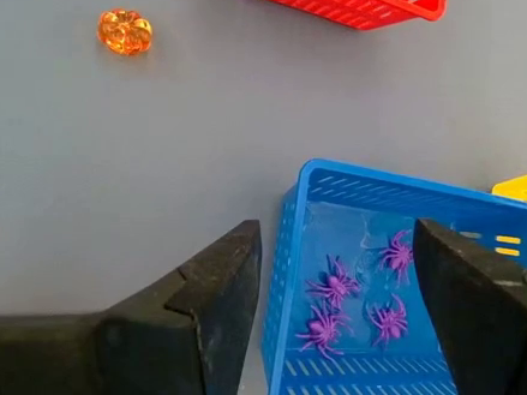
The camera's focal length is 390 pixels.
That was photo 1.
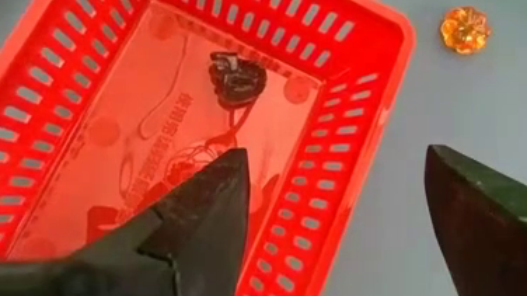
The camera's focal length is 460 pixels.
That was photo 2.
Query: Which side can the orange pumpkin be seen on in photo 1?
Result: left
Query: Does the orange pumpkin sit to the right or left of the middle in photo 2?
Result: right
